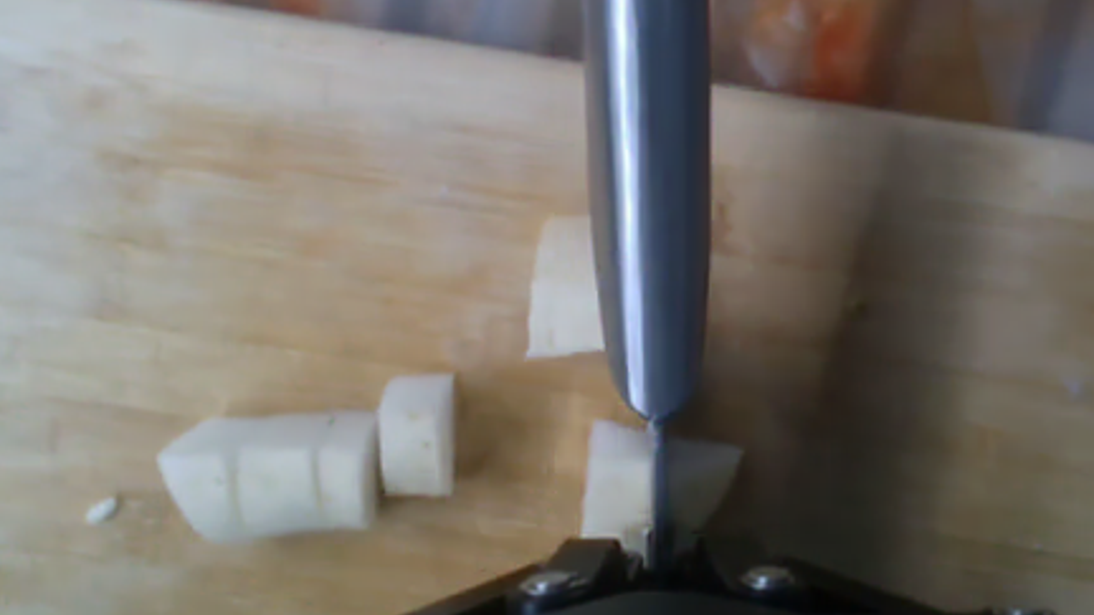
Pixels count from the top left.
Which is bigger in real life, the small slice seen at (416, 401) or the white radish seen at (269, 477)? the white radish
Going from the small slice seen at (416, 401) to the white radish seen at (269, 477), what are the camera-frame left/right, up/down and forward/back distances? left: 3.0 cm, down: 1.5 cm, back: 0.8 cm
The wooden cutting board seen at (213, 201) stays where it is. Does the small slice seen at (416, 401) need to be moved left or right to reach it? left
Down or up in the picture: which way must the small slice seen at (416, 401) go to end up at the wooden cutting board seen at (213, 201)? up
